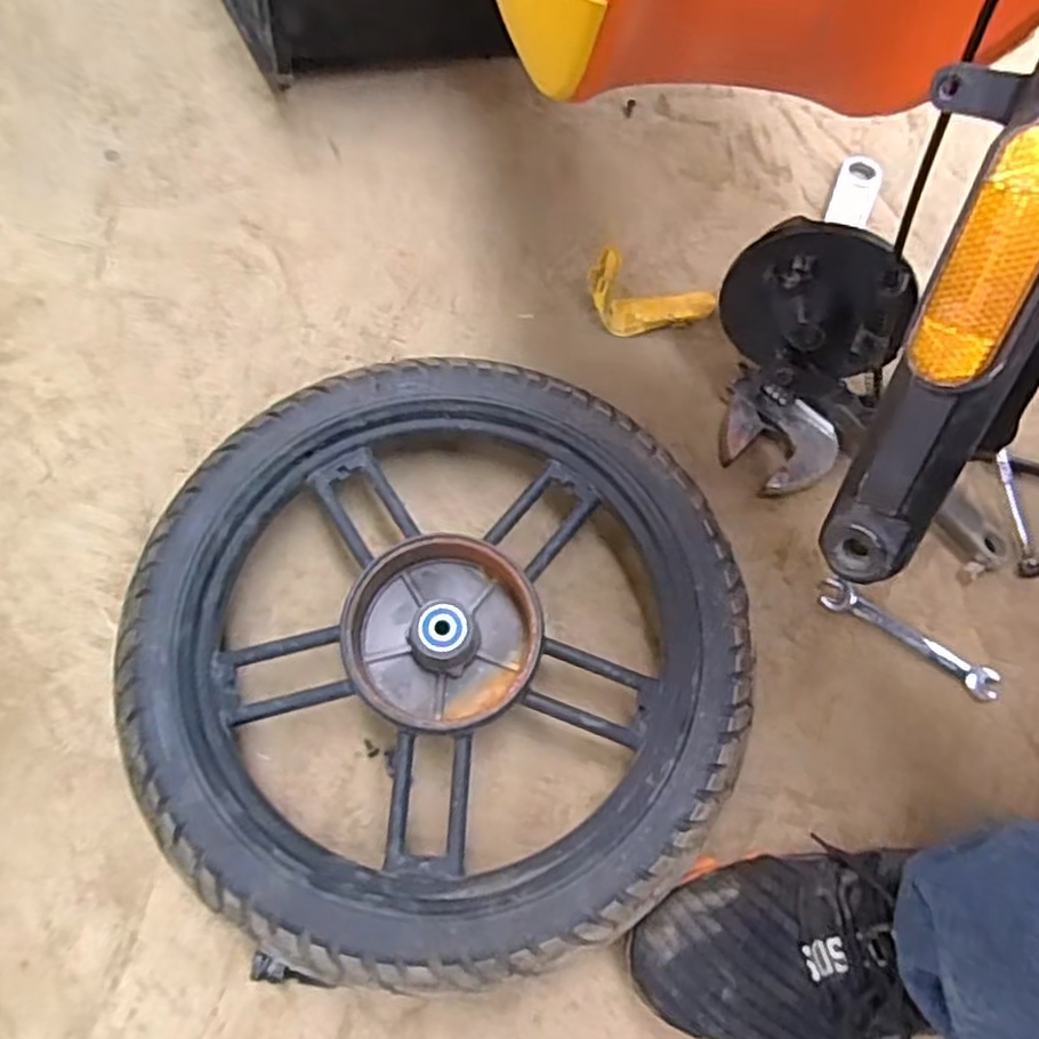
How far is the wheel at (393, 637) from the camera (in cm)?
48.3
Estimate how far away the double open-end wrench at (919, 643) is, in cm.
53.8
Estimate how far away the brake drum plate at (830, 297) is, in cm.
51.4
